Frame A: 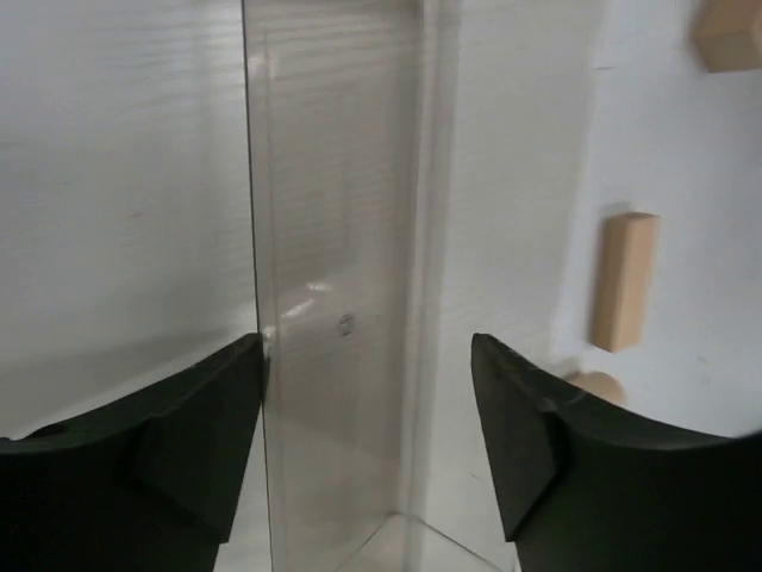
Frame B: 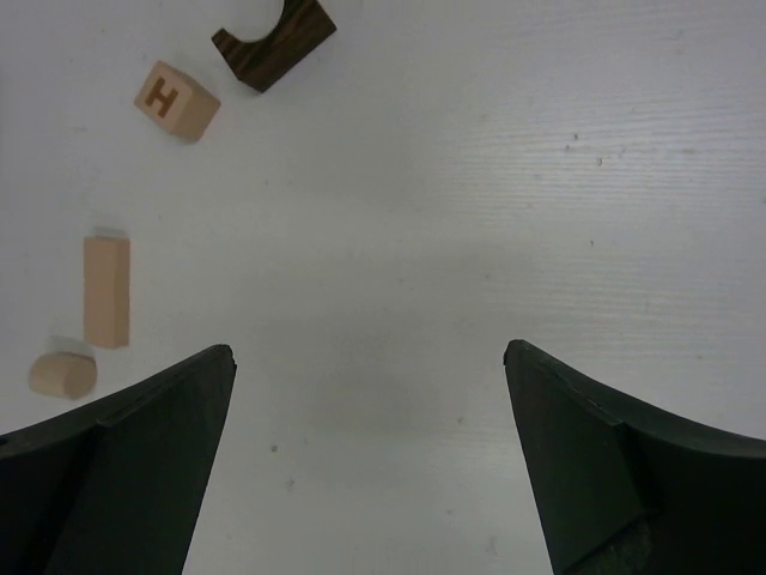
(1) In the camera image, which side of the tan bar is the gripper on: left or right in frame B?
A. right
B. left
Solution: A.
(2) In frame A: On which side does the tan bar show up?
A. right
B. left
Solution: A.
